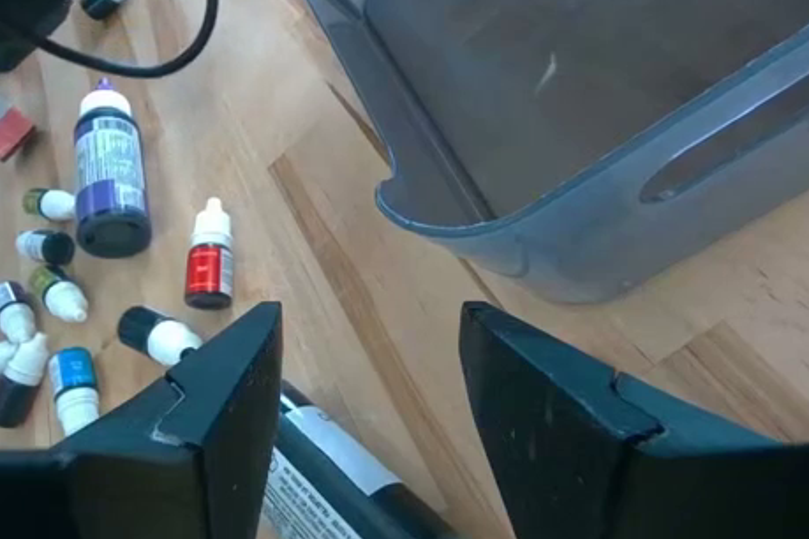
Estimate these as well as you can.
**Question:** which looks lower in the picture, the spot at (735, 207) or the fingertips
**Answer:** the fingertips

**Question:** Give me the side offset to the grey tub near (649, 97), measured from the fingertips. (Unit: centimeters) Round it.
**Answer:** 8 to the right

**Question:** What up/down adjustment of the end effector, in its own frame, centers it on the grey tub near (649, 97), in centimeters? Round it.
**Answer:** 3 up

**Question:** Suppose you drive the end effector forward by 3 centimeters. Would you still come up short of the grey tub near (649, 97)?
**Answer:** yes

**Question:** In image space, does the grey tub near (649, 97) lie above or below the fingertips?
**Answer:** above

